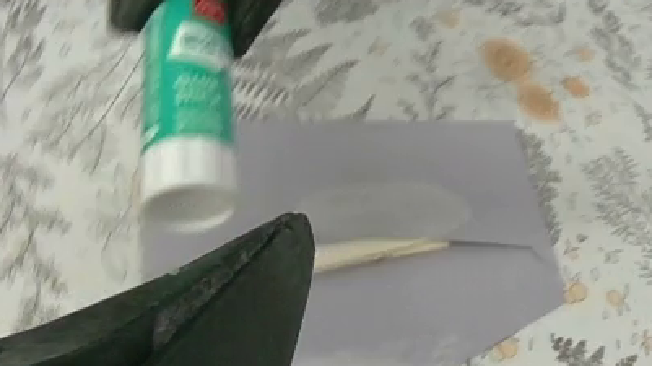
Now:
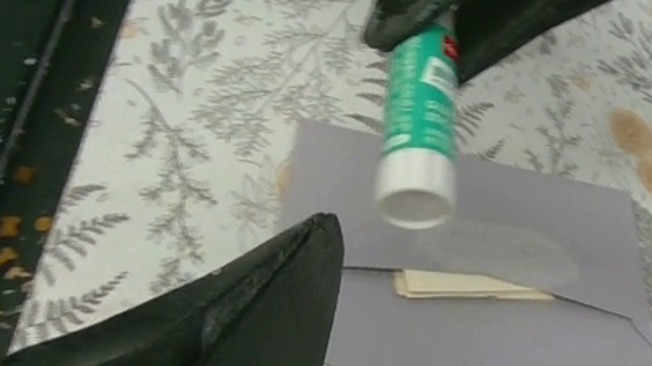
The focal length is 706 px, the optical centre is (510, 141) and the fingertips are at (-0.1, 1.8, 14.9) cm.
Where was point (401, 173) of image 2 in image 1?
[154, 173]
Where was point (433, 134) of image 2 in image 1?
[187, 116]
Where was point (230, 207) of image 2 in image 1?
[86, 228]
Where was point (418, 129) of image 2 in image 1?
[168, 116]
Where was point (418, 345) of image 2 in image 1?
[316, 322]
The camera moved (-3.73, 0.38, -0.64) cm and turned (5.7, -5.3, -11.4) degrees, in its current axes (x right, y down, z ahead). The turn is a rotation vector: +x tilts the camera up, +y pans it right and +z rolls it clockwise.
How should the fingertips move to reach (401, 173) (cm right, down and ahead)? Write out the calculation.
Match in image 1: (154, 173)
Lens distortion: small
With the camera's turn undone = (154, 173) rotated by (-5.7, 5.3, 11.4) degrees = (225, 178)
Parallax in x = 225 − 401 = -176 px
Pixels from centre = 225 − 510 = -285 px
Depth = (focal length × move right − pixels from centre × move ahead) ÷ parallax = (706 × (-3.73) − (-285) × (-0.64)) ÷ (-176) = (-2633.38 − 182.4) ÷ (-176) = -2815.78 ÷ (-176) = 16.0 cm
Right of the camera = (x − centre x) × depth ÷ focal length = (401 − 510) × 16.0 ÷ 706 = -2.5 cm
Down from the camera = (y − centre y) × depth ÷ focal length = (173 − 141) × 16.0 ÷ 706 = 0.7 cm
Offset = (right, down, depth) − fingertips = (-2.5, 0.7, 16.0) − (-0.1, 1.8, 14.9) = (-2.4, -1.1, 1.1) cm
Would the fingertips close on that exact spot? no
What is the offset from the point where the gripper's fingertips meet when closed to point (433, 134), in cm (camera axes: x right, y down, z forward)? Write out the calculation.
Match in image 1: (187, 116)
Lens distortion: small
With the camera's turn undone = (187, 116) rotated by (-5.7, 5.3, 11.4) degrees = (267, 131)
Parallax in x = 267 − 433 = -166 px
Pixels from centre = 267 − 510 = -243 px
Depth = (focal length × move right − pixels from centre × move ahead) ÷ parallax = (706 × (-3.73) − (-243) × (-0.64)) ÷ (-166) = (-2633.38 − 155.52) ÷ (-166) = -2788.9 ÷ (-166) = 16.8 cm
Right of the camera = (x − centre x) × depth ÷ focal length = (433 − 510) × 16.8 ÷ 706 = -1.8 cm
Down from the camera = (y − centre y) × depth ÷ focal length = (134 − 141) × 16.8 ÷ 706 = -0.2 cm
Offset = (right, down, depth) − fingertips = (-1.8, -0.2, 16.8) − (-0.1, 1.8, 14.9) = (-1.7, -2.0, 1.9) cm
Would the fingertips close on that exact spot? no
